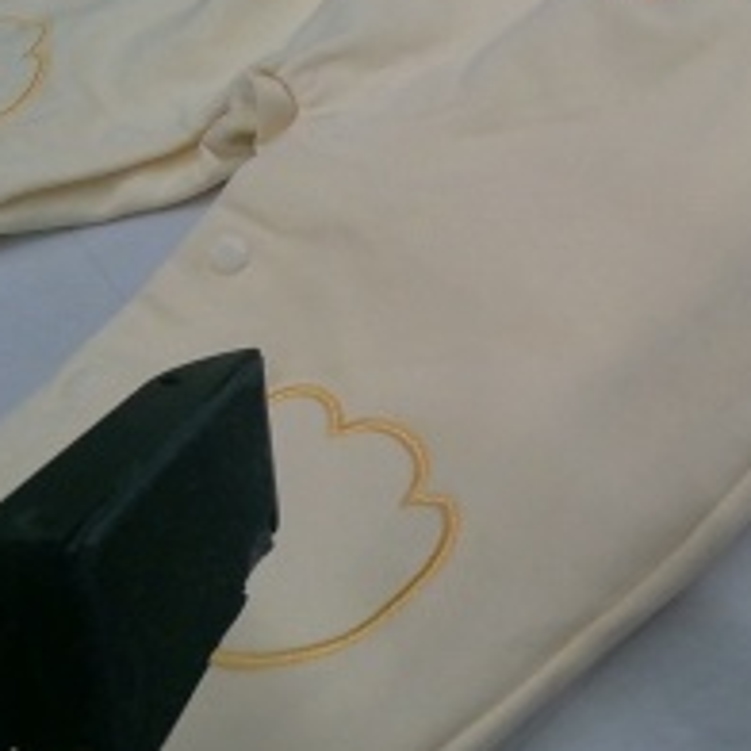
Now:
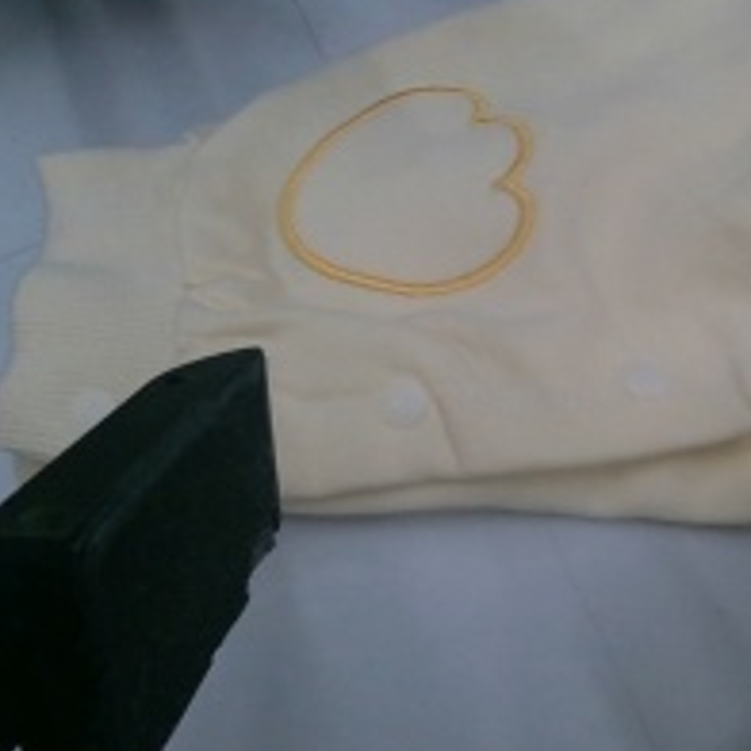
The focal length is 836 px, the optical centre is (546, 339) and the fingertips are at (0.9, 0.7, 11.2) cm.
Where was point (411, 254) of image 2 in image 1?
out of view
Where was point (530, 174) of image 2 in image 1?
[48, 44]
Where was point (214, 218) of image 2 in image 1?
out of view
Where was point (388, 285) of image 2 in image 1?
out of view
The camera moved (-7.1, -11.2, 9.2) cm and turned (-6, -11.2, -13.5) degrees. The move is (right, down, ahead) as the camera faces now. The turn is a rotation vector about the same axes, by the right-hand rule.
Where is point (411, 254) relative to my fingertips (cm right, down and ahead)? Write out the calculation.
Match in image 1: out of view, so can't triangulate
Depth by eye ~ 17.1 cm
Right of the camera = (x - centre x) * depth / focal length = (411 - 546) * 17.1 / 836 = -2.8 cm
Down from the camera = (y - centre y) * depth / focal length = (254 - 339) * 17.1 / 836 = -1.7 cm
From the fingertips = (right, down, depth) - fingertips = (-2.8, -1.7, 17.1) - (0.9, 0.7, 11.2) = (-3.7, -2.4, 5.9) cm
Between the fingers? no
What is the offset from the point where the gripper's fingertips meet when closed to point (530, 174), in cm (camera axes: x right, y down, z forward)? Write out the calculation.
Match in image 1: (48, 44)
Lens distortion: small
Corrected for the turn = (48, 44) rotated by (6, 11.2, 13.5) degrees = (316, -116)
Parallax in y = -116 - 174 = -290 px
Pixels from centre = -116 - 339 = -455 px
Depth = (focal length * move down - pixels from centre * move ahead) / parallax = (836 * (-11.2) - (-455) * 9.2) / (-290) = (-9363.2 - (-4186)) / (-290) = -5177.2 / (-290) = 17.9 cm
Right of the camera = (x - centre x) * depth / focal length = (530 - 546) * 17.9 / 836 = -0.3 cm
Down from the camera = (y - centre y) * depth / focal length = (174 - 339) * 17.9 / 836 = -3.5 cm
From the fingertips = (right, down, depth) - fingertips = (-0.3, -3.5, 17.9) - (0.9, 0.7, 11.2) = (-1.2, -4.2, 6.7) cm
Between the fingers? no
